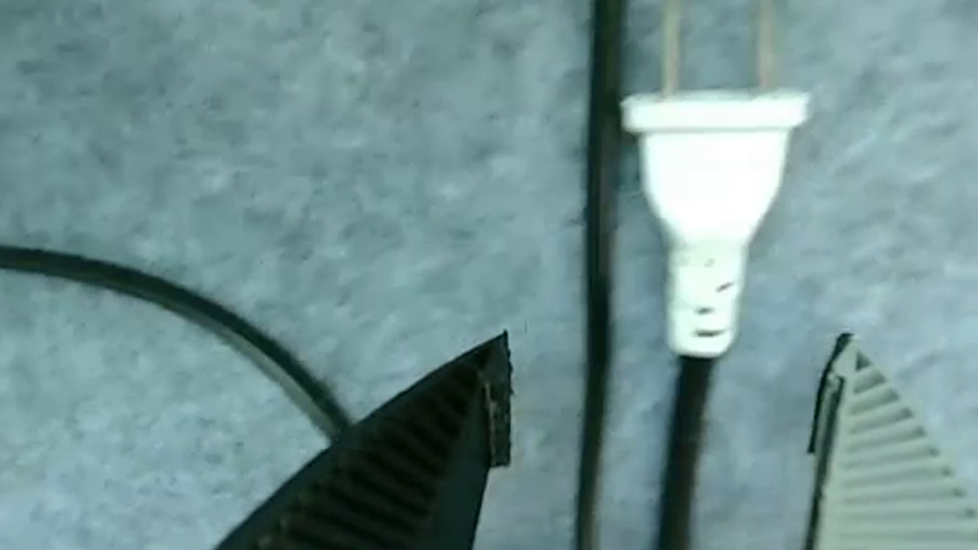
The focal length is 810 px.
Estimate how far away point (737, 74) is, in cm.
11.8
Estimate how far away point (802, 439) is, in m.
0.131
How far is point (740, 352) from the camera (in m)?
0.128
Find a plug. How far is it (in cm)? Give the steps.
Pixel: (711, 146)
Edge pixels: (640, 142), (779, 187)
Apparent size = sqrt((779 - 640)^2 + (187 - 142)^2) = 146 px
Real size: about 1.9 cm
Depth = focal length * real size / apparent size = 810 * 1.9 / 146 = 10.5 cm
